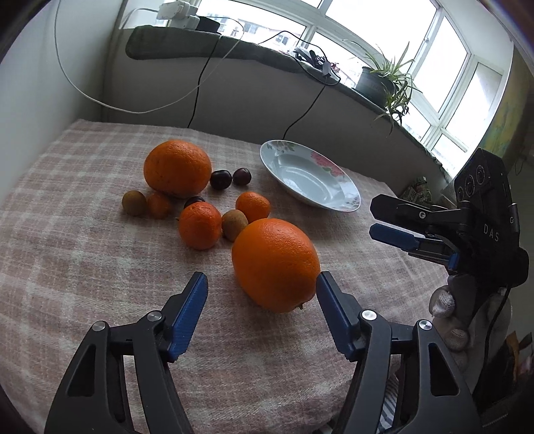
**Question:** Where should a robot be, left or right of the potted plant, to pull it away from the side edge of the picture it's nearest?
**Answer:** left

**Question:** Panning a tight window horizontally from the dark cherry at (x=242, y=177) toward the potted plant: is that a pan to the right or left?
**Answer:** right

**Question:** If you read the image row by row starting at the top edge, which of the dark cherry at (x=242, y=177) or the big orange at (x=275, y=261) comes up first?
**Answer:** the dark cherry

